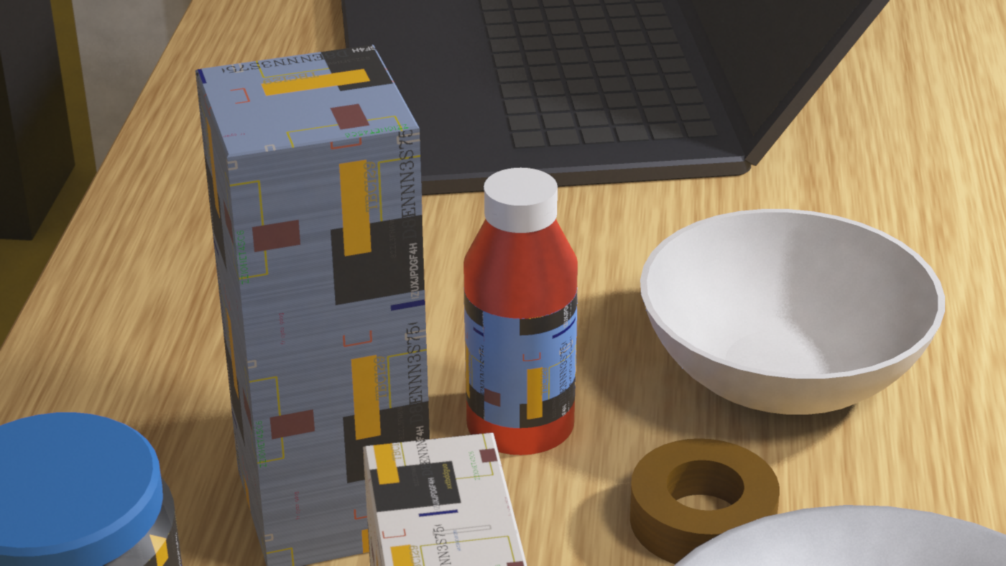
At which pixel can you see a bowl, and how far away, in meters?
(791,307), 0.899 meters

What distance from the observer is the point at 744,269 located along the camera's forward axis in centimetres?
90.2

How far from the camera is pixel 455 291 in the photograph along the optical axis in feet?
3.038

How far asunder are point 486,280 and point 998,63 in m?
0.479

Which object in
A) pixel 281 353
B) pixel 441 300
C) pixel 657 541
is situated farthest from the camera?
pixel 441 300

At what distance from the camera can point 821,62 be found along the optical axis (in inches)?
38.70

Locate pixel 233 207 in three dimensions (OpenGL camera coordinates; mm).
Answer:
(-95, 26, -662)

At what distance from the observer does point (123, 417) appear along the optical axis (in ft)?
2.769

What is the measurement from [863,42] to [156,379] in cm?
50.9

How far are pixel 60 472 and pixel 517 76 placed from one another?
505 millimetres

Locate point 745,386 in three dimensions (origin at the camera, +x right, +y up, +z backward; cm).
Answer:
(10.3, -4.4, -80.2)

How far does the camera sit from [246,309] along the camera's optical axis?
0.687 meters

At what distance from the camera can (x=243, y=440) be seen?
76.4 centimetres

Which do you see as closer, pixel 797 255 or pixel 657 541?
pixel 657 541

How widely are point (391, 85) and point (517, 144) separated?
33.2 centimetres

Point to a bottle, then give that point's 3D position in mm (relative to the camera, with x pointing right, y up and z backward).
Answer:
(520, 317), at (7, -14, -780)

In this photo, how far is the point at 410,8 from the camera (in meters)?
1.163

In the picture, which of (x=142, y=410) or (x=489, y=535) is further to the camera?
(x=142, y=410)

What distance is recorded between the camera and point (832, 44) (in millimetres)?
981
